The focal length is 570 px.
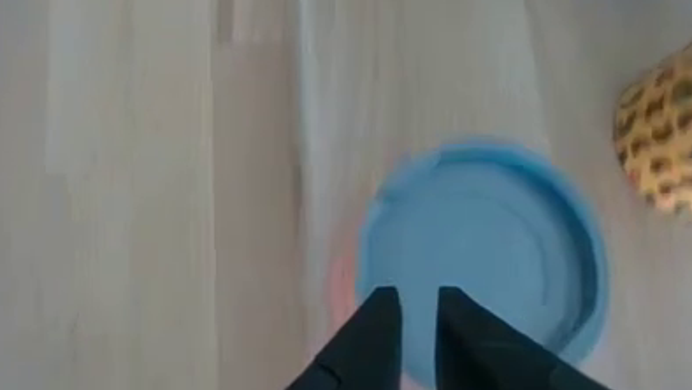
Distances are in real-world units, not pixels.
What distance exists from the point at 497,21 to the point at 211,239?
0.20 meters

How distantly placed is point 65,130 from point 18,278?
0.09 meters

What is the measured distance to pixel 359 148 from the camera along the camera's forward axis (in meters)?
0.20

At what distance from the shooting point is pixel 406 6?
0.22m

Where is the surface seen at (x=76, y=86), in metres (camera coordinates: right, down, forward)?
(-0.160, -0.064, 0.340)

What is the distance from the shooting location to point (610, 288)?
19.7 centimetres

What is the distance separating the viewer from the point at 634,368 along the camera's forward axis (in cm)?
19.0

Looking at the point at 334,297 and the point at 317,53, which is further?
the point at 317,53

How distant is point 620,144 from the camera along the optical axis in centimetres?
21.5

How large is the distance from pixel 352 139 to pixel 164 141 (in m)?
0.18

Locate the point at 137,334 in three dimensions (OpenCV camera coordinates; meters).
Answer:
(-0.114, 0.077, 0.307)

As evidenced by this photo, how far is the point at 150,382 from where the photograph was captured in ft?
0.99

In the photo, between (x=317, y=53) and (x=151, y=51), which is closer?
(x=317, y=53)

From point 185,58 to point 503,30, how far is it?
21.1 centimetres

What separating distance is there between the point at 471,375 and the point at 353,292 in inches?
4.07

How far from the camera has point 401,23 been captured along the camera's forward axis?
214mm

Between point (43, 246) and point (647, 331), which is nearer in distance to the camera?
point (647, 331)

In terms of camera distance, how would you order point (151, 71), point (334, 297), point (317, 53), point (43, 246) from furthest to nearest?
point (151, 71)
point (43, 246)
point (317, 53)
point (334, 297)

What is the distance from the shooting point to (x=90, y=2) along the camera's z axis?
35.6 cm

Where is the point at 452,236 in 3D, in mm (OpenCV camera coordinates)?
(34, 13, 183)

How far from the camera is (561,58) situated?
0.727ft

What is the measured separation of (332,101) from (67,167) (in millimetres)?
200

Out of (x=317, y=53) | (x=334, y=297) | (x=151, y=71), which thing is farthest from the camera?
(x=151, y=71)
